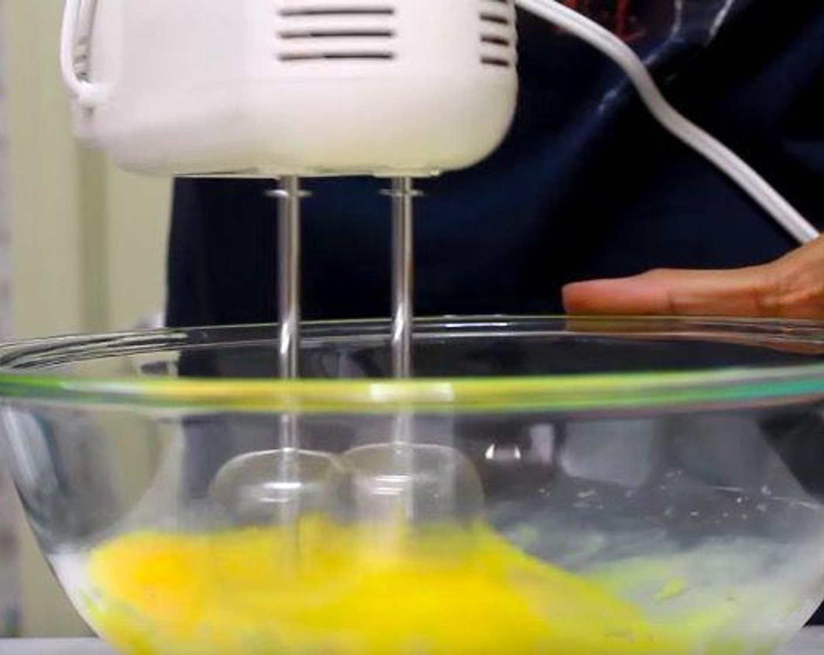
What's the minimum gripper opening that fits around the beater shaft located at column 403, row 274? 0.7 cm
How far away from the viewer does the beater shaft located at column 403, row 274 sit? 81.9 cm
